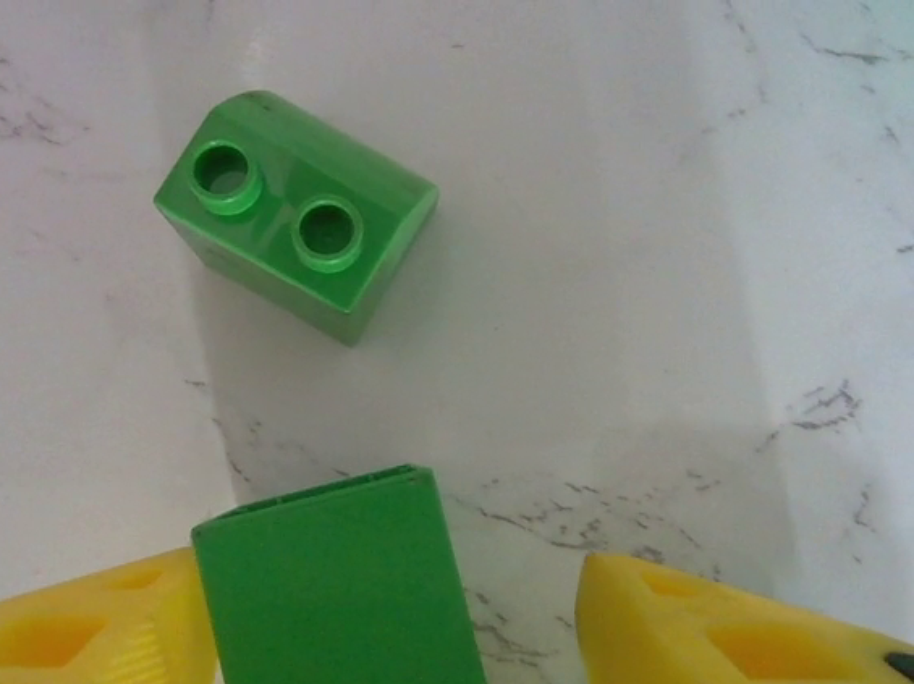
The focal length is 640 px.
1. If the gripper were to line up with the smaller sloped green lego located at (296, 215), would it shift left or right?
left
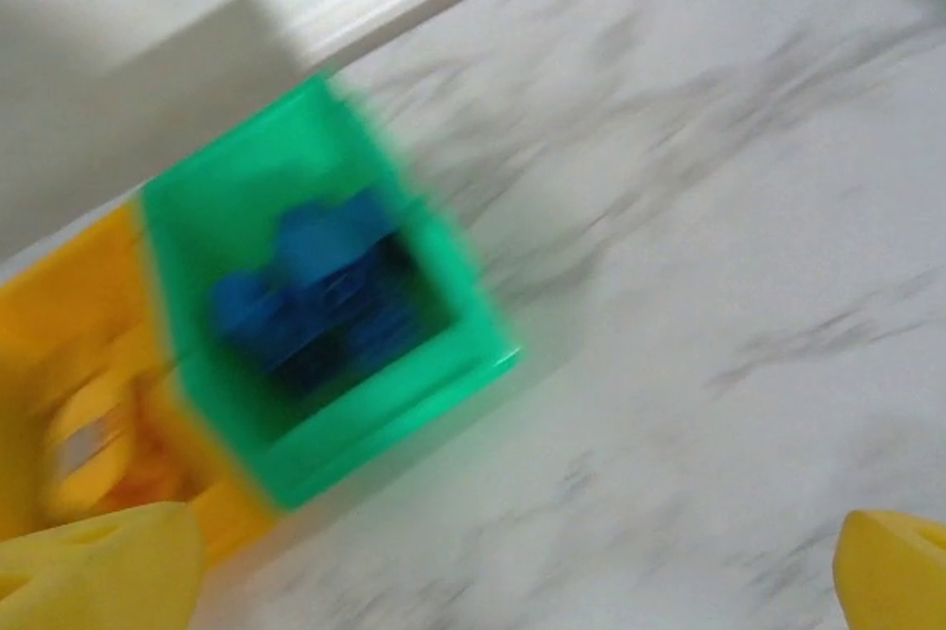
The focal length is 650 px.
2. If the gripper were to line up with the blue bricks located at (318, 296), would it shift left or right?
left
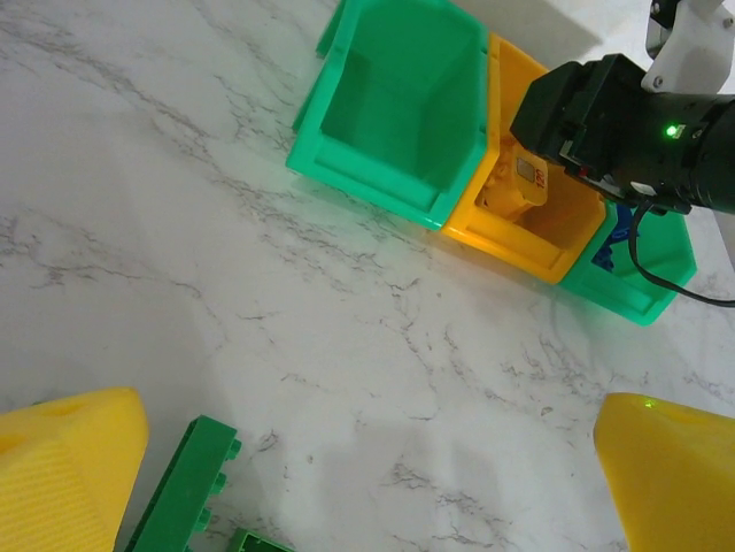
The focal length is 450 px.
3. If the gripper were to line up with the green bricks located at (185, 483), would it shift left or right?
left
